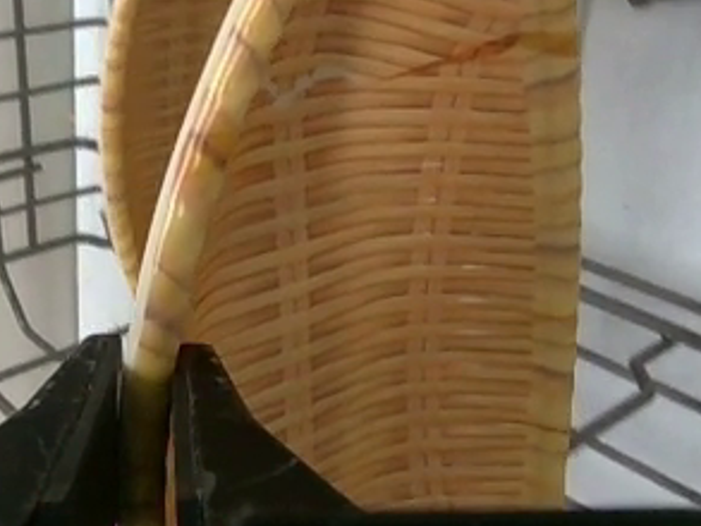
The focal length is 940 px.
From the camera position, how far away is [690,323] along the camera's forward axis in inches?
12.30

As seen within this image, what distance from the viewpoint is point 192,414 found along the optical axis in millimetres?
105

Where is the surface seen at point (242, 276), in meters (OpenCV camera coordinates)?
(-0.020, 0.002, 0.169)

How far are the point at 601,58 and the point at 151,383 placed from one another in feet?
0.748

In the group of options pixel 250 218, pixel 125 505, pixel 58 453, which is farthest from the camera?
pixel 250 218

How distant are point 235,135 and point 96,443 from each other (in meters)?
0.041

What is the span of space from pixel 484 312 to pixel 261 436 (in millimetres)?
99

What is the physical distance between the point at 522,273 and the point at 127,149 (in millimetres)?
134

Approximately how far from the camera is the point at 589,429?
340 mm

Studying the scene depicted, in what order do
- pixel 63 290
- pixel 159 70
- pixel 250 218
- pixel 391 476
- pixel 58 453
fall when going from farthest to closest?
pixel 63 290, pixel 159 70, pixel 391 476, pixel 250 218, pixel 58 453

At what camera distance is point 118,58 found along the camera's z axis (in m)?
0.260

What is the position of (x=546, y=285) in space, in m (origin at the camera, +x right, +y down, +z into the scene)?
(0.037, 0.004, 0.191)

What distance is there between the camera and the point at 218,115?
0.114m

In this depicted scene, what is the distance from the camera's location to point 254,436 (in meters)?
0.100

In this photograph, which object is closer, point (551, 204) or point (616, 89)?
point (551, 204)

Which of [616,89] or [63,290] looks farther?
[63,290]

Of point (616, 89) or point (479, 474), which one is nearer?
point (479, 474)

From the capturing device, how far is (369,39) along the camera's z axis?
0.509ft

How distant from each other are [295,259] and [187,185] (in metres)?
0.060

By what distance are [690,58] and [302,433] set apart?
175 mm

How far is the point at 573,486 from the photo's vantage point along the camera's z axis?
0.360m

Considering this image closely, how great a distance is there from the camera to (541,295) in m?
0.192

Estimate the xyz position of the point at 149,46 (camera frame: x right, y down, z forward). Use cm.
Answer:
(-5.8, -6.3, 26.7)
